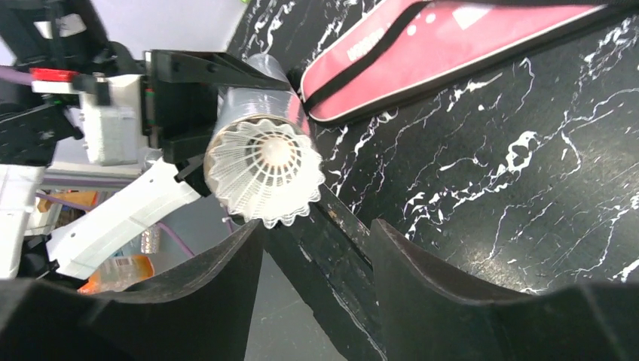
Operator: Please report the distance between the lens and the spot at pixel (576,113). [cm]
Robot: Approx. 30.0 centimeters.
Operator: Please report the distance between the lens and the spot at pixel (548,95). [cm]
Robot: Approx. 31.5 centimeters.
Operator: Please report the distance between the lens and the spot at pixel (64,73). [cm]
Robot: Approx. 20.9 centimeters.
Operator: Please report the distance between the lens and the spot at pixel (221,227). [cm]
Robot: Approx. 61.5 centimeters.
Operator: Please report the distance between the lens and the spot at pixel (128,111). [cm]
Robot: Approx. 21.8 centimeters.
